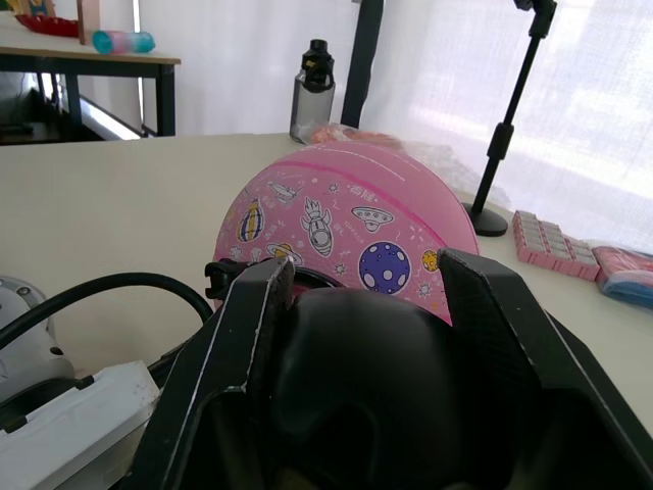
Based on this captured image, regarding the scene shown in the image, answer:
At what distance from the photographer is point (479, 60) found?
80.3 cm

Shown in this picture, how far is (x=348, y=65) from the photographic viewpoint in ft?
3.414

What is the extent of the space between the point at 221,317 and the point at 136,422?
0.084m

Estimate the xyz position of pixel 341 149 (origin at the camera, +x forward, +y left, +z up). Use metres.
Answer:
(0.239, -0.009, 0.055)

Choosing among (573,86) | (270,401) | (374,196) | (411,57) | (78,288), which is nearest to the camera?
(270,401)

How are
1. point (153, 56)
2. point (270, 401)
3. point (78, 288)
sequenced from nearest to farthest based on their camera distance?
1. point (270, 401)
2. point (78, 288)
3. point (153, 56)

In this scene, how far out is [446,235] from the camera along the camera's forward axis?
215mm

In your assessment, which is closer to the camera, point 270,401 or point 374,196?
point 270,401

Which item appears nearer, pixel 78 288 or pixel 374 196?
pixel 78 288

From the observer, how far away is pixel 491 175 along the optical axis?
58.3 centimetres

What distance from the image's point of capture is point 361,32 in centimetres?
96.9

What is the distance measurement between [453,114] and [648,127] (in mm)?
348

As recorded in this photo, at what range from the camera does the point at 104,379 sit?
0.130 meters

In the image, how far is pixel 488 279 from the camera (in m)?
0.073

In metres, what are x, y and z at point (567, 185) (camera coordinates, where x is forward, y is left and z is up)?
(0.734, -0.451, 0.104)

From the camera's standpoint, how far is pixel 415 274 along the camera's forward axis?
20.0 centimetres

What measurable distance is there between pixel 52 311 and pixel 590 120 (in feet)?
2.684

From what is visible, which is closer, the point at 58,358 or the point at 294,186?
the point at 58,358

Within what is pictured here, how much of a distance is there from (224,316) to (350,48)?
109.2cm

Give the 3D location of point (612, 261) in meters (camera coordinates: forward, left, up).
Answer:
(0.511, -0.374, -0.027)

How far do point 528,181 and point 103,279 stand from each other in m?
0.799

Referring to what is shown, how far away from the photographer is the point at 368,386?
2.45 inches
